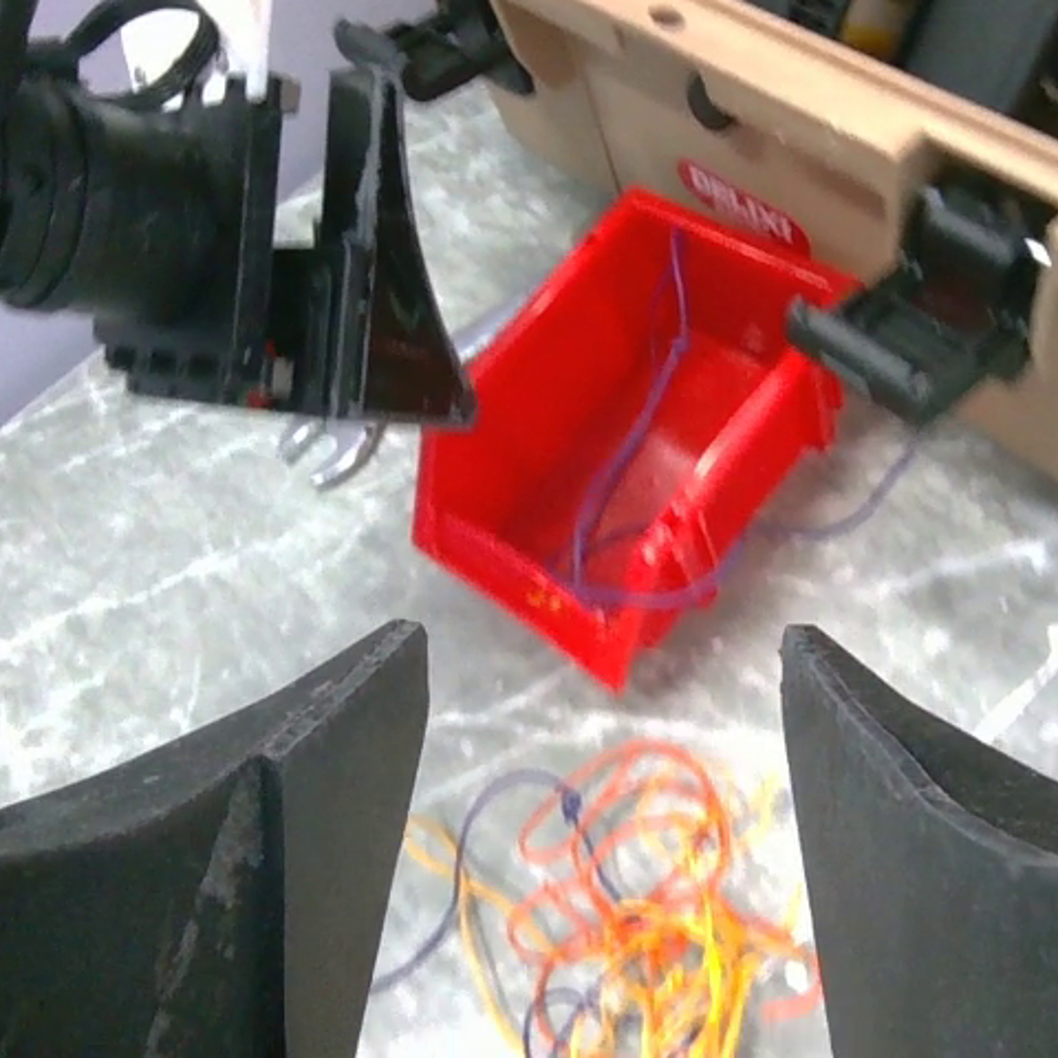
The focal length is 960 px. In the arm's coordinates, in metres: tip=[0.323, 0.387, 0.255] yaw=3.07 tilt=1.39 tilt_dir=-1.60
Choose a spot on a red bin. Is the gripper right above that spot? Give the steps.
Red bin: at (589, 497)
Spot straight below the gripper: (773, 888)
Error right in the picture ≈ -0.072 m
Error up in the picture ≈ 0.172 m
Picture right, in the arm's axes = (cos(yaw), sin(yaw)) = (cos(3.07), sin(3.07)) = (-0.997, 0.072)
Picture up, in the arm's axes = (-sin(yaw), cos(yaw)) = (-0.072, -0.997)
Move = error right · picture right + error up · picture up = -0.072 · (-0.997, 0.072) + 0.172 · (-0.072, -0.997) = (0.059, -0.177) m
Goal = tip + move = (0.323, 0.387) + (0.059, -0.177) = (0.382, 0.210) m
Length of the move = √(0.059² + (-0.177)²) = 0.187 m
Lined up (within 0.02 m)? 0.187 ≥ 0.02, so no
